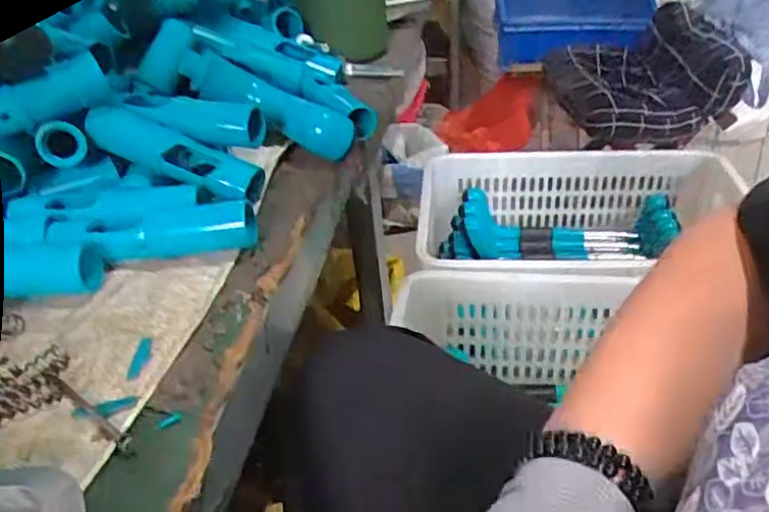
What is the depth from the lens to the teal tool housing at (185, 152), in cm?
43.5
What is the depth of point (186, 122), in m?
0.438
